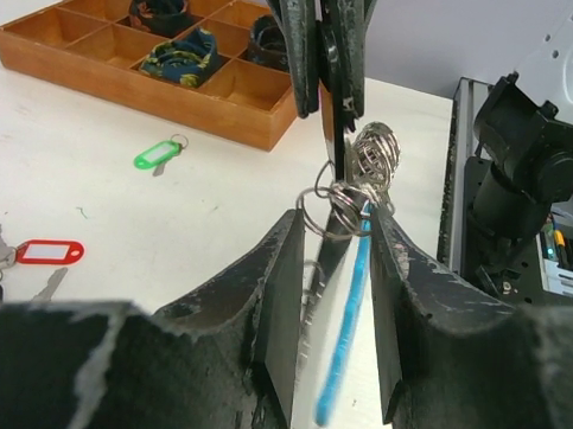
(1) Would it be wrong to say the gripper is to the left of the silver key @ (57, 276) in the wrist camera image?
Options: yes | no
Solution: yes
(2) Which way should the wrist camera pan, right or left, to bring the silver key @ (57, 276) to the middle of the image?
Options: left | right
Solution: left
